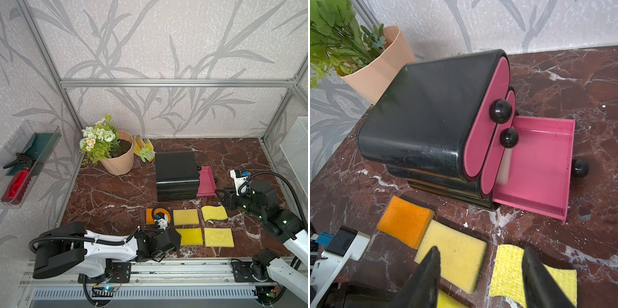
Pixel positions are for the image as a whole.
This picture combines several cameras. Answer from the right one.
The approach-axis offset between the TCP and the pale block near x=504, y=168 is 209 mm.
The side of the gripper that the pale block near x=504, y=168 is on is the right.
